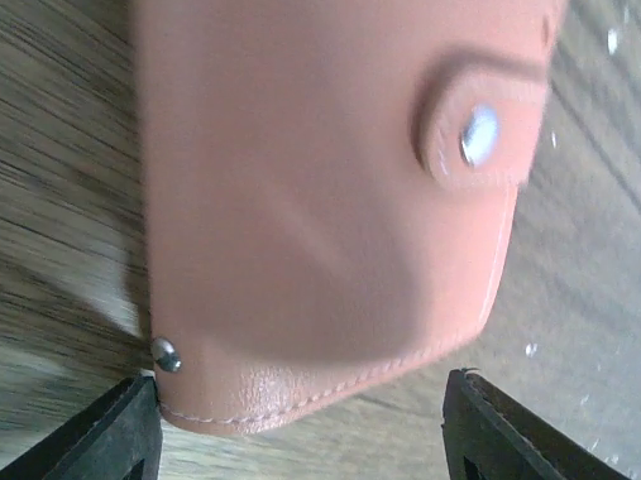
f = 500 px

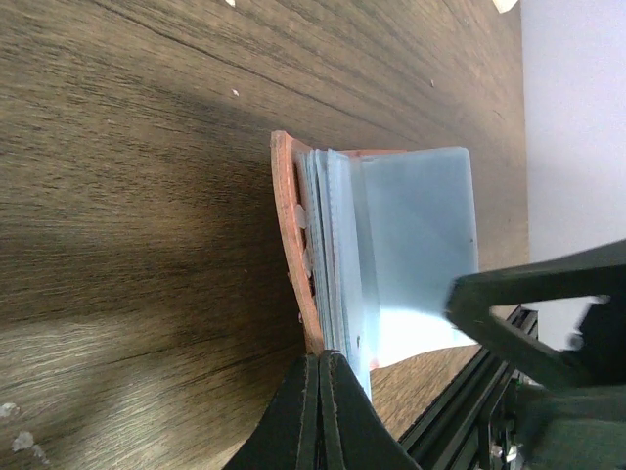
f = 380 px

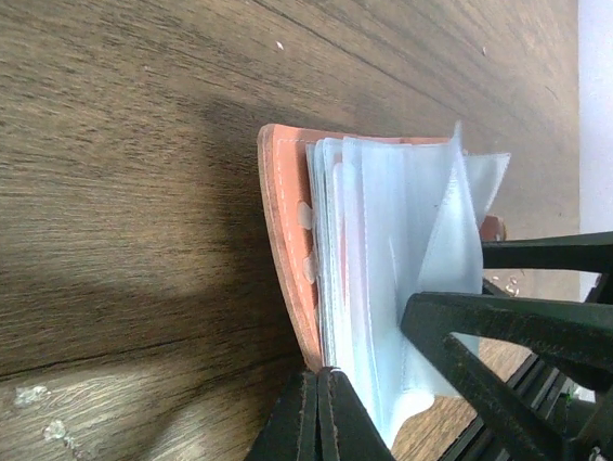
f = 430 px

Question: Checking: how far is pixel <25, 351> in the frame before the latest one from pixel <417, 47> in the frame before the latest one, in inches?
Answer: 10.5 in

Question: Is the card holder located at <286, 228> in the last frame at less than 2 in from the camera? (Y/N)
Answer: N

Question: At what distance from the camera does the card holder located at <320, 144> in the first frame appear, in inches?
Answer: 3.2 in

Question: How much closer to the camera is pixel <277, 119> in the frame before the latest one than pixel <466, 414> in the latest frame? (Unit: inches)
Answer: 3.7 in

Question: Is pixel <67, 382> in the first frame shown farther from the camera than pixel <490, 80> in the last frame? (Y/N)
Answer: N

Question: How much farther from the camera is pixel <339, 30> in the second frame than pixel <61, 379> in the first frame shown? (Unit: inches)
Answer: 3.5 in

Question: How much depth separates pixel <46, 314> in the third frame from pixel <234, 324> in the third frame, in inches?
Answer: 1.3 in

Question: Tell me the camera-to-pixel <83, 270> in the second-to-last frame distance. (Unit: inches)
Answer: 3.4 in

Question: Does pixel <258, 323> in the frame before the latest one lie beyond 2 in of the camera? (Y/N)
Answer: Y

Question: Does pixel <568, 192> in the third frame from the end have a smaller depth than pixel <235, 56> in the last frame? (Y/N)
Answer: N

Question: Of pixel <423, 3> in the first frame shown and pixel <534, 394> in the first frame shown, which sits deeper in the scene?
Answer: Pixel <534, 394> in the first frame shown

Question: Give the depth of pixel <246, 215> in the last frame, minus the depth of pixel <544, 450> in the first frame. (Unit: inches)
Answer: 1.8 in

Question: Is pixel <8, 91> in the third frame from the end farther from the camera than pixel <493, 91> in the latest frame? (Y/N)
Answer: N

